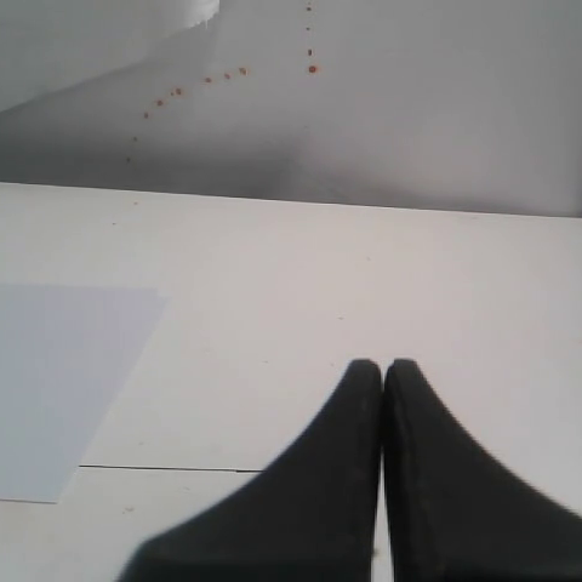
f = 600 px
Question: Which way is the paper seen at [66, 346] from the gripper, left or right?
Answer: That's left.

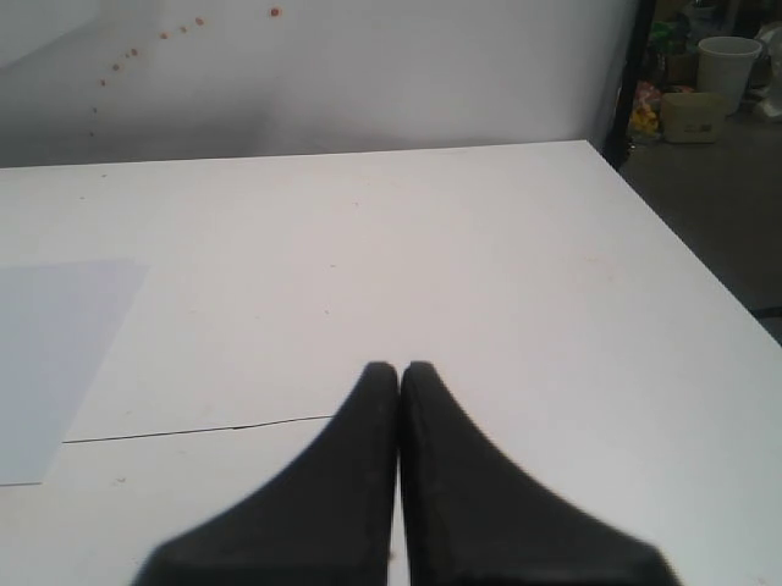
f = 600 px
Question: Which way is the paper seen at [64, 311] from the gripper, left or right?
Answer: That's left.

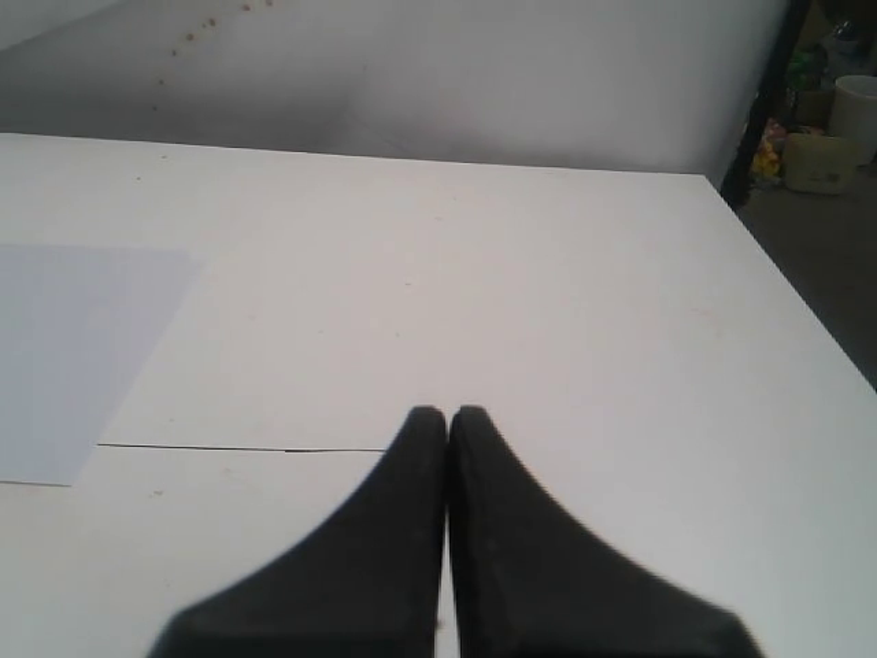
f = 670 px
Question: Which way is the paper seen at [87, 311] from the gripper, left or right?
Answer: That's left.

